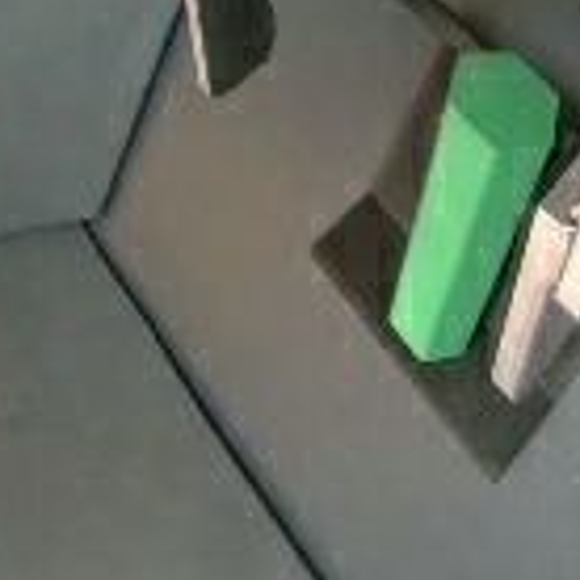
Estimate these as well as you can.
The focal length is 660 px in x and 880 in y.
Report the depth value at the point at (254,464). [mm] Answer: 394 mm
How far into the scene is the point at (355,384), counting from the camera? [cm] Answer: 35.1 cm
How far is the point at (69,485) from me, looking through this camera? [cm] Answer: 39.3 cm
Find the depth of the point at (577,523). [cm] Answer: 28.8 cm
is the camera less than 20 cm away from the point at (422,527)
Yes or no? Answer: no
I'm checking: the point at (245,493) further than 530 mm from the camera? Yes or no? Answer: no
